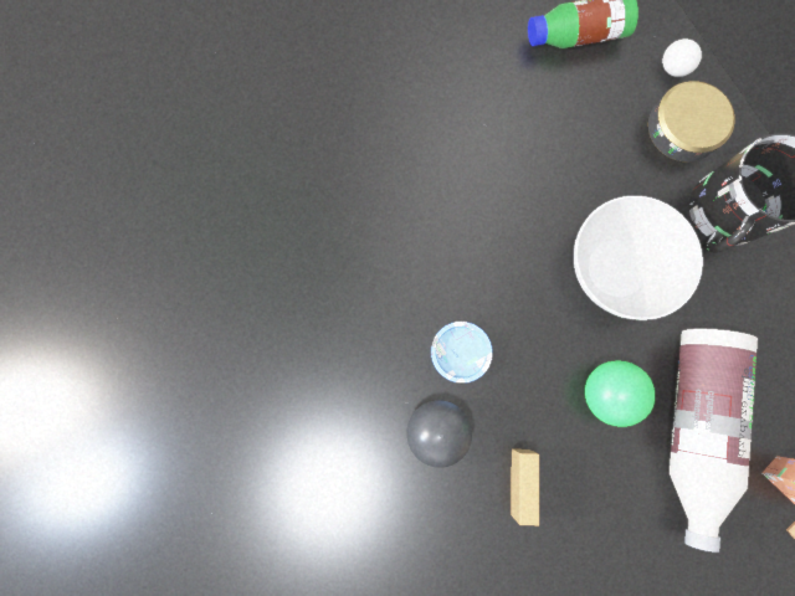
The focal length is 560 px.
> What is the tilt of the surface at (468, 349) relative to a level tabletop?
0 deg
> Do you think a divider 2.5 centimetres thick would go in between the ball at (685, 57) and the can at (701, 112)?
no
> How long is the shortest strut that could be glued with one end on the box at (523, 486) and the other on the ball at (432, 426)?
4.8 centimetres
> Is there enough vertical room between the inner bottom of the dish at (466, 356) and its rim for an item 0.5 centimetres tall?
yes
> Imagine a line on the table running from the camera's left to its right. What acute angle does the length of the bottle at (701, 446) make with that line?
80 deg
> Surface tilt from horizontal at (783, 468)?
90 deg
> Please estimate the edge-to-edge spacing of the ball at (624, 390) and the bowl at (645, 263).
4.5 centimetres
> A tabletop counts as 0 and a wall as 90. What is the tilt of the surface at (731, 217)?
89 deg
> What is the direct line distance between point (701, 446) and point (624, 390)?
9.1 centimetres
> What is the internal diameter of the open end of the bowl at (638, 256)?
12.5 centimetres
